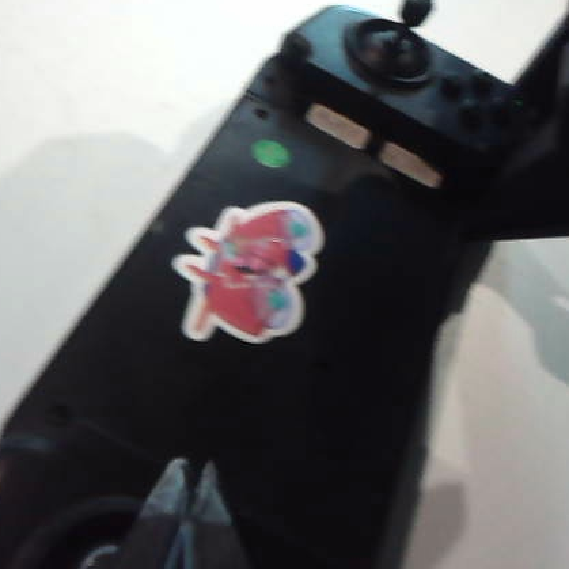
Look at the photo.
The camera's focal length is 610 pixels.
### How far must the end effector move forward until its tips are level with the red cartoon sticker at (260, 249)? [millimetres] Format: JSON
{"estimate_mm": 73}

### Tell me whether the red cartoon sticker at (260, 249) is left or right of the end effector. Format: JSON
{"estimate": "right"}

